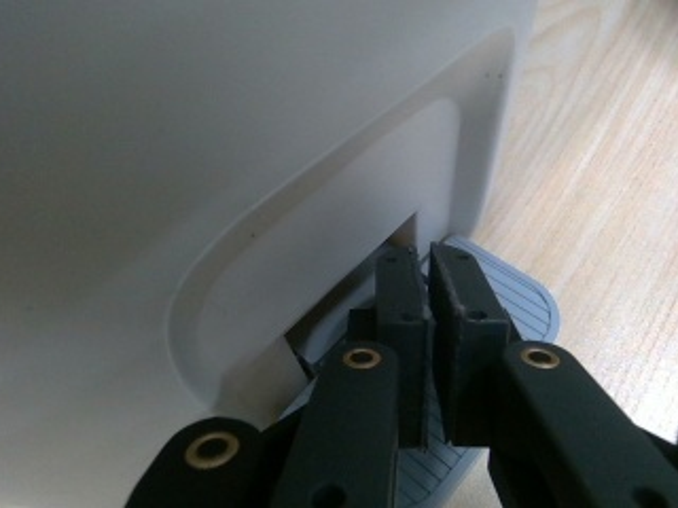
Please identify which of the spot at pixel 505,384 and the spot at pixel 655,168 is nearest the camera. The spot at pixel 505,384.
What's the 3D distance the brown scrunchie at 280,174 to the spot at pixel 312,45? I can't find the brown scrunchie in this picture.
